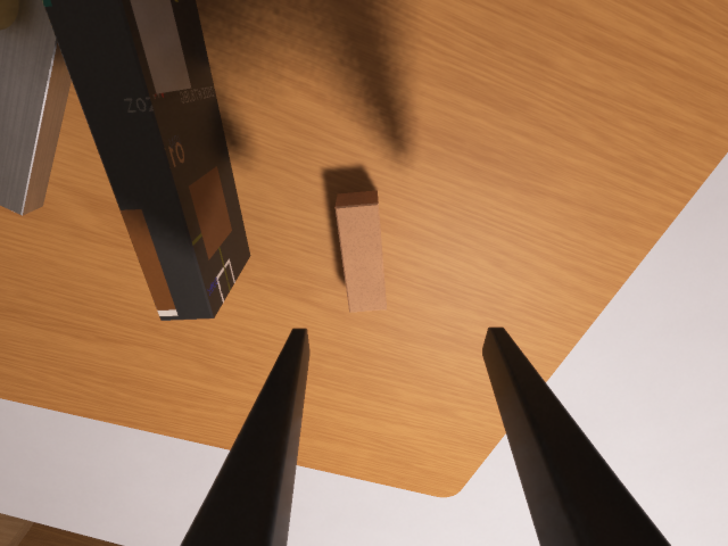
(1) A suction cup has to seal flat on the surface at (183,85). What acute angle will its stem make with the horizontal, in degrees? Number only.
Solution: 0
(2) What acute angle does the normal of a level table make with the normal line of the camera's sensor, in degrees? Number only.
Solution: 29
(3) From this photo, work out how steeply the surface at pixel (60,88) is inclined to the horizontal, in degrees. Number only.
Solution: 90
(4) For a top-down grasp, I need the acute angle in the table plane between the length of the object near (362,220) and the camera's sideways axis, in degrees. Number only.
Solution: 85
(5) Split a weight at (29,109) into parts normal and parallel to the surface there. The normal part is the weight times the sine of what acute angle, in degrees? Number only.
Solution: 90
